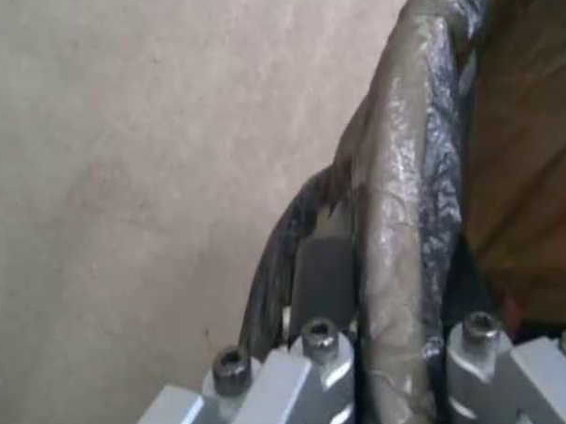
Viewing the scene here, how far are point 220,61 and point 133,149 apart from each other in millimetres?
115

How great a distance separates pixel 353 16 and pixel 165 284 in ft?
1.04

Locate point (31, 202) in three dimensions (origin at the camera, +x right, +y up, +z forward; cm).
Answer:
(-23.2, 0.7, 45.2)

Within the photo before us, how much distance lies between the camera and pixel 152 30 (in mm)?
508

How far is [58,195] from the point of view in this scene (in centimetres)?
45.6

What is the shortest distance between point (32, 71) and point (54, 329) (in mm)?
200

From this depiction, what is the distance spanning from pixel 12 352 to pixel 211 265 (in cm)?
17.2

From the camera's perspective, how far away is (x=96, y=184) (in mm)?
461

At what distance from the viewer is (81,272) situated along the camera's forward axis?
43.7 cm

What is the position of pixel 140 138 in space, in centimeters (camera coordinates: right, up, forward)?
(-14.1, 5.6, 47.6)

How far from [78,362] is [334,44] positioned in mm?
358

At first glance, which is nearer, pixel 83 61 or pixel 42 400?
pixel 42 400

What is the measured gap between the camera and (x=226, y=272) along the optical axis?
1.478 feet

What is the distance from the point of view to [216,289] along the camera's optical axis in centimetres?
44.6

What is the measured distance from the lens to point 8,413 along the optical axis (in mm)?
401

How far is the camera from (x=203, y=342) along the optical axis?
433mm

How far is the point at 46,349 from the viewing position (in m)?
0.42

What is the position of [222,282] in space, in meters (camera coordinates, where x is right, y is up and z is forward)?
(-0.056, -0.051, 0.448)

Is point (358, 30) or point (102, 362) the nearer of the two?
point (102, 362)

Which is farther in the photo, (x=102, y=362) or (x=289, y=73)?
(x=289, y=73)
